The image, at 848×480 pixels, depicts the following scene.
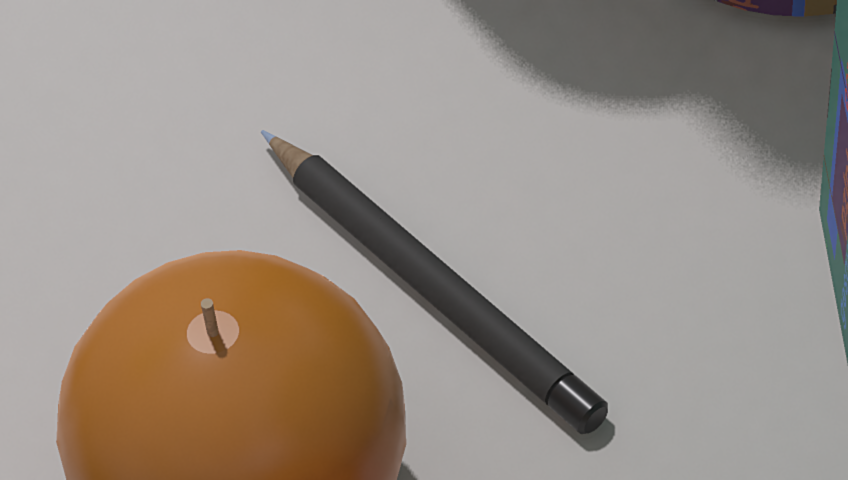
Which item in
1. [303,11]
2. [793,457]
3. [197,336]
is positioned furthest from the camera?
[303,11]

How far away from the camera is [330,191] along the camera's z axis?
67.4 cm

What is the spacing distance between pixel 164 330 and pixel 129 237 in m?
0.11

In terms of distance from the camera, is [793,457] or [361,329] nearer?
[361,329]

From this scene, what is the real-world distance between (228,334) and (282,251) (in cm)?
10.1

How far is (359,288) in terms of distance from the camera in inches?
26.28

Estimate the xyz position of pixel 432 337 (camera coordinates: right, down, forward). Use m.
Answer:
(0.002, 0.023, 0.658)

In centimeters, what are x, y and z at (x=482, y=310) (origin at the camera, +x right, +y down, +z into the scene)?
(1.4, 1.6, 65.0)

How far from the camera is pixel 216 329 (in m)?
0.57

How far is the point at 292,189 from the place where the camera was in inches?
27.04

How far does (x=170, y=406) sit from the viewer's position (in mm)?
570

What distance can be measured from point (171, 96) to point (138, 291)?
12.5 centimetres

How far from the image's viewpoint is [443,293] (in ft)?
2.15

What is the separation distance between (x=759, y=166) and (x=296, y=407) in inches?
6.46

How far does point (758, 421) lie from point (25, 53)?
8.54 inches

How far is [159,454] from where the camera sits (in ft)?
1.87

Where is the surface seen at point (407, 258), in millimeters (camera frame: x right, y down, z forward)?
(-4, 4, 661)

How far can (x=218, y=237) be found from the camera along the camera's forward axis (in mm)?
679

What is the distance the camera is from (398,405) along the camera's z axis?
0.59 metres

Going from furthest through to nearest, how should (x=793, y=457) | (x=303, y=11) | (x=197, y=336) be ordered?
1. (x=303, y=11)
2. (x=793, y=457)
3. (x=197, y=336)

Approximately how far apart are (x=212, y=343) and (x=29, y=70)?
0.17 metres

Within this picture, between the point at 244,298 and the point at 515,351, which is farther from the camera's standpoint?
the point at 515,351

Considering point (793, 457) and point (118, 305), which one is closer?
point (118, 305)
